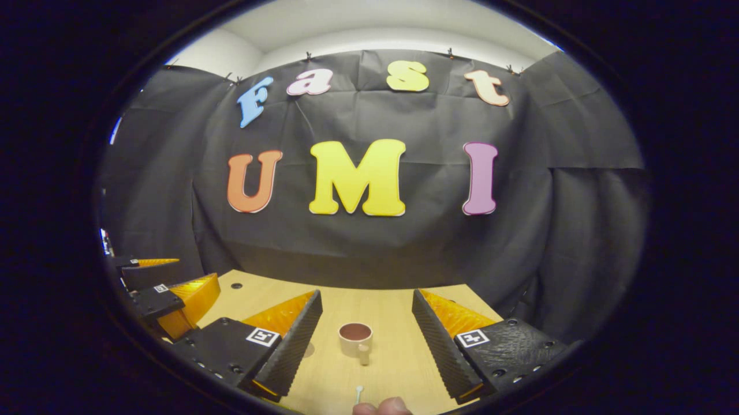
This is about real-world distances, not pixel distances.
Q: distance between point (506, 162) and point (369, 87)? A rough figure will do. Straight line: 67 centimeters.
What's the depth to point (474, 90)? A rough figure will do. About 58 centimeters.
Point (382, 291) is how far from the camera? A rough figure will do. Roughly 65 centimeters.
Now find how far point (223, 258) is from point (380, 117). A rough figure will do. Roughly 102 centimeters in a straight line.
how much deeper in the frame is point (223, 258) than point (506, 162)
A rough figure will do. Looks like 10 centimeters.
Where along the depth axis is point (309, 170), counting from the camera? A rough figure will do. Somewhere near 65 centimeters.
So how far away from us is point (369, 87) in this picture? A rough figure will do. Estimated at 63 centimeters.
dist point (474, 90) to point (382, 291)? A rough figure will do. Estimated: 110 centimeters.
